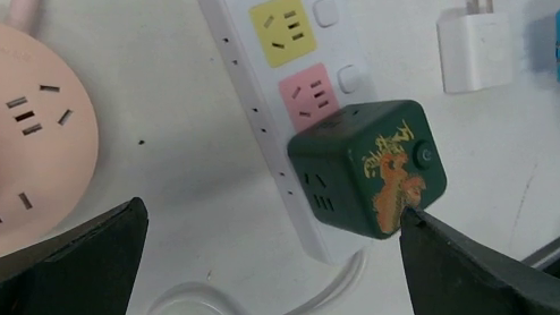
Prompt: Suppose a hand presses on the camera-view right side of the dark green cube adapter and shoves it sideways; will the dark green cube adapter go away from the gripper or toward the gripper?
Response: toward the gripper

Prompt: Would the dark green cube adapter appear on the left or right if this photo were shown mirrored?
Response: left

